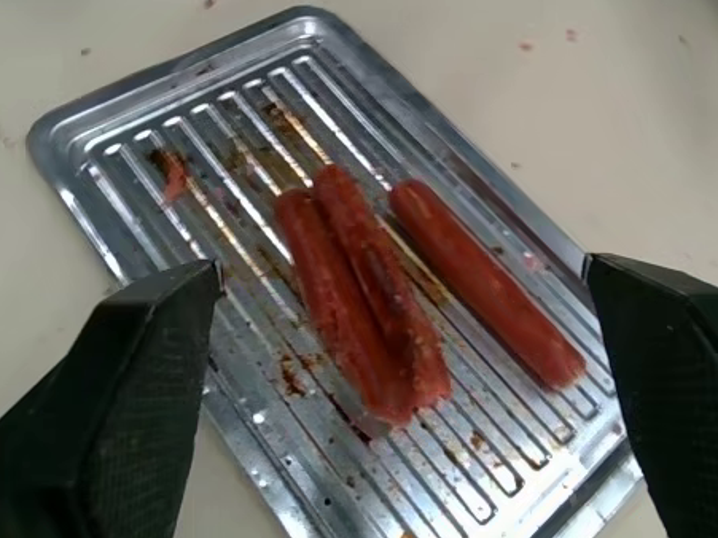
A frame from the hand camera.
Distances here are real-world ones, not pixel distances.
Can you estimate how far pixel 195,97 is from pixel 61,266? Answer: 0.085 metres.
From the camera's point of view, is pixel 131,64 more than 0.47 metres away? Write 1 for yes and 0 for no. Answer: 0
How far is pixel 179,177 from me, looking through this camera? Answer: 0.236 metres.
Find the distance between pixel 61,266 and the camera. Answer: 0.219 metres.
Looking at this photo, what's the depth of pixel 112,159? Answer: 0.236 metres.
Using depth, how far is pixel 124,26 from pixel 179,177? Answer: 0.088 metres.
